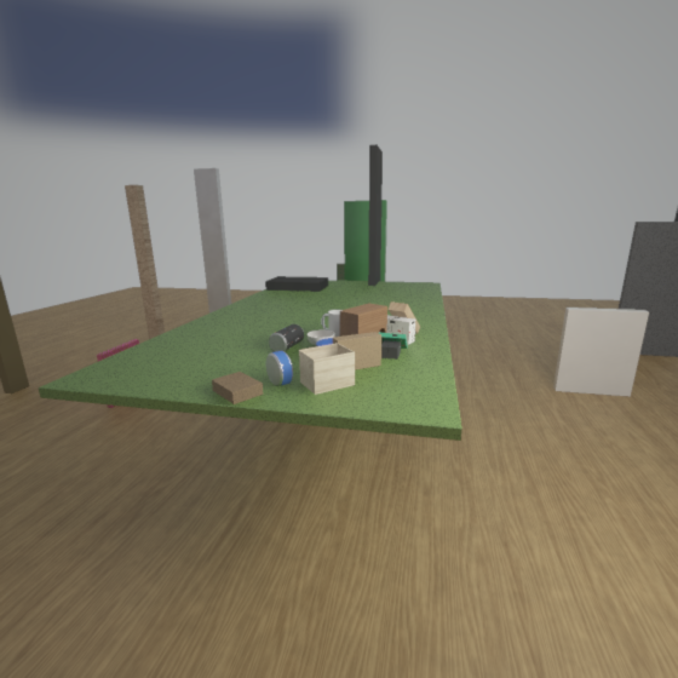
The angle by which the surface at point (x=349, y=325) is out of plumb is 0°.
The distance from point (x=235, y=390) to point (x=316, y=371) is 18.9 centimetres.
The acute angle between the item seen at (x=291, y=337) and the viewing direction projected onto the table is 23°.
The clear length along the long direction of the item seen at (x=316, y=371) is 10.6 centimetres.
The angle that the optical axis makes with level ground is 17°.
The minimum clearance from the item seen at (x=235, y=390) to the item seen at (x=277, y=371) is 4.4 centimetres.
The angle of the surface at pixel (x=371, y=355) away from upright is 0°.
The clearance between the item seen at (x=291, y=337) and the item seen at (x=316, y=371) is 22.0 centimetres.
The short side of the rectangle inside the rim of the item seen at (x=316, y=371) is 8.1 centimetres.
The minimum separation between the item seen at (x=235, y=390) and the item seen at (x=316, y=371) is 10.7 centimetres.
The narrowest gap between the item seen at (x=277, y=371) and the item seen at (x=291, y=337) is 18.5 centimetres.
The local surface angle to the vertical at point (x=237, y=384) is 88°.
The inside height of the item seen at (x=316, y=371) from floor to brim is 8.5 centimetres.
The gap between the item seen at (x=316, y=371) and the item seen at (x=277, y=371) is 2.7 centimetres.
